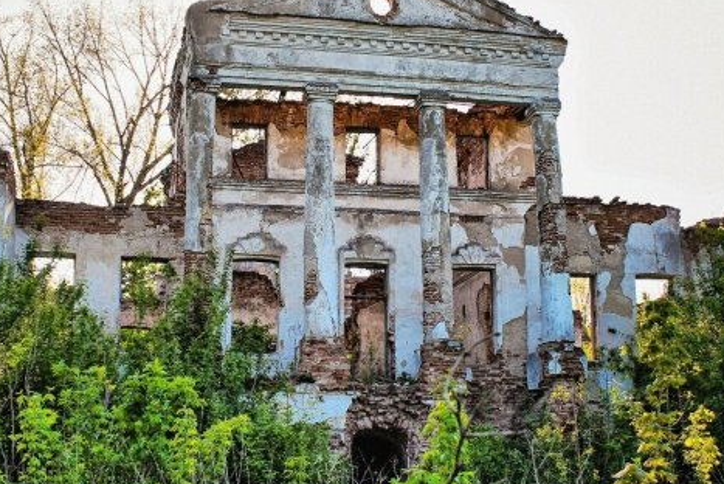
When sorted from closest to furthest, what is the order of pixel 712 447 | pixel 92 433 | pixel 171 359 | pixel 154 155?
pixel 712 447 < pixel 92 433 < pixel 171 359 < pixel 154 155

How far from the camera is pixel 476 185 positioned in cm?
2030

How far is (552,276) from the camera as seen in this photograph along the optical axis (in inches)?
676

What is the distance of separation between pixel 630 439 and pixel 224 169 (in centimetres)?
814

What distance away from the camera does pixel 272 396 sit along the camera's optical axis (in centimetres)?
1383

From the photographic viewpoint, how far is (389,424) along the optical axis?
1613 centimetres

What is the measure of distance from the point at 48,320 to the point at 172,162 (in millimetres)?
11567

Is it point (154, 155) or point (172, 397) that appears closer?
point (172, 397)

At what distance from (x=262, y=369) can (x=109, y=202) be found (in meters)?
10.3

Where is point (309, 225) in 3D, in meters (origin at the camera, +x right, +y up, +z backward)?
(-0.78, 0.24, -16.44)

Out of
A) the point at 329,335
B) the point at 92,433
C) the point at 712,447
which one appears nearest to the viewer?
the point at 712,447

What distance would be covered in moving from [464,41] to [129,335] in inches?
316

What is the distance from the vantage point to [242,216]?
18721 millimetres

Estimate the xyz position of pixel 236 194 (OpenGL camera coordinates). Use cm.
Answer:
(-212, 80, -1875)

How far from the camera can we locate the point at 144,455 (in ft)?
28.7

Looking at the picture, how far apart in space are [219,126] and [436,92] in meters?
4.01

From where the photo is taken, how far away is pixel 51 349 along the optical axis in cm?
1130

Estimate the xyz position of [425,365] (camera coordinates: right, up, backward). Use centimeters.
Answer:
(93, -180, -1634)

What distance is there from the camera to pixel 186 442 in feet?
26.1

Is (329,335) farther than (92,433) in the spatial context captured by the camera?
Yes

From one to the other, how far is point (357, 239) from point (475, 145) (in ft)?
9.95

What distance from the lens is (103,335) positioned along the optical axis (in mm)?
12409

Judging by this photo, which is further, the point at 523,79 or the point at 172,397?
the point at 523,79
